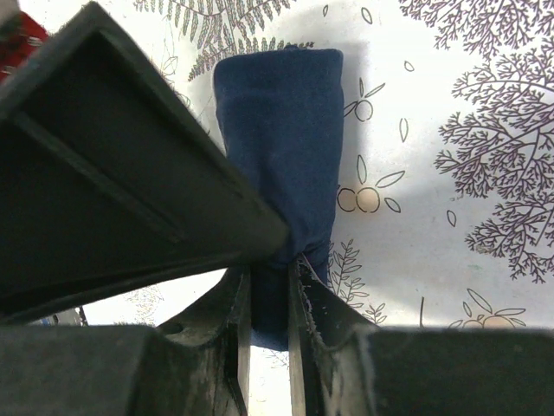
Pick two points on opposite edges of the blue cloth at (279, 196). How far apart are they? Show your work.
True size ≈ 10.3 cm
Edges: (277, 51), (283, 349)
Size in pixels = √((283 - 277)² + (349 - 51)²) = 298 px
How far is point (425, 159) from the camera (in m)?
0.122
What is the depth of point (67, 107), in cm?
7.7
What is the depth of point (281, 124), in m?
0.116
